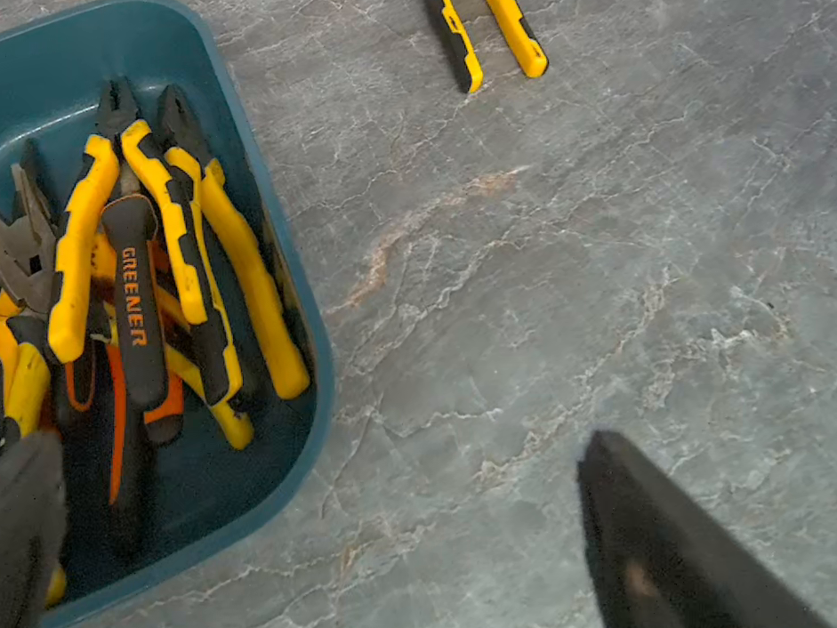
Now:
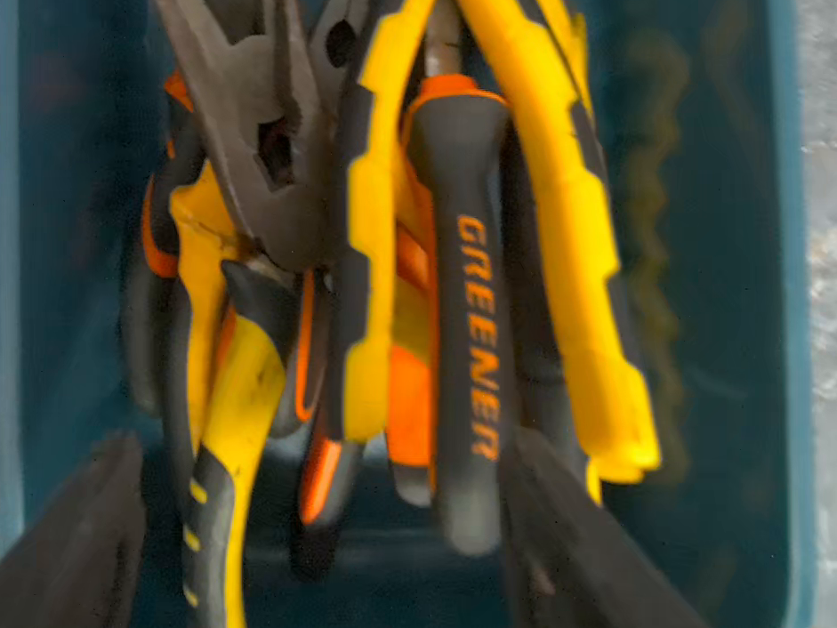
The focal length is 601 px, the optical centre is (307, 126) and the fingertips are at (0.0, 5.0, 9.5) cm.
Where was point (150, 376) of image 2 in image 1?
out of view
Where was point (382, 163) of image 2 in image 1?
[75, 237]
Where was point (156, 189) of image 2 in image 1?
out of view
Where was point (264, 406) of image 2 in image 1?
[29, 379]
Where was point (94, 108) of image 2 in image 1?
out of view
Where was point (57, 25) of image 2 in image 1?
out of view
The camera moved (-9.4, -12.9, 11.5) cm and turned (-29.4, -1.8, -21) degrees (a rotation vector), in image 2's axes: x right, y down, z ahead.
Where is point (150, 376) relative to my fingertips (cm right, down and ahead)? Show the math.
Match in image 1: out of view, so can't triangulate
Estimated depth ≈ 15.7 cm
Right of the camera ≈ -4.1 cm
Down from the camera ≈ 6.1 cm
From the fingertips = (right, down, depth) - fingertips = (-4.1, 6.1, 15.7) - (0.0, 5.0, 9.5) = (-4.1, 1.1, 6.2) cm
Is that point where the fingertips would close? no
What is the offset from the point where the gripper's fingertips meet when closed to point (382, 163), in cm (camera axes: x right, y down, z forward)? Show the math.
Match in image 1: (75, 237)
Lens distortion: small
Without the rotation = (75, 237) rotated by (29.4, 1.8, 21) degrees = (113, -169)
Shift in y = -169 - 163 = -332 px
Pixels from centre = -169 - 126 = -295 px
Depth = (focal length × move down - pixels from centre × move ahead) / shift = (601 × (-12.9) - (-295) × 11.5) / (-332) = (-7752.9 - (-3392.5)) / (-332) = -4360.4 / (-332) = 13.1 cm
Right of the camera = (x - centre x) × depth / focal length = (382 - 307) × 13.1 / 601 = 1.6 cm
Down from the camera = (y - centre y) × depth / focal length = (163 - 126) × 13.1 / 601 = 0.8 cm
From the fingertips = (right, down, depth) - fingertips = (1.6, 0.8, 13.1) - (0.0, 5.0, 9.5) = (1.6, -4.2, 3.6) cm
Is that point where the fingertips would close? no
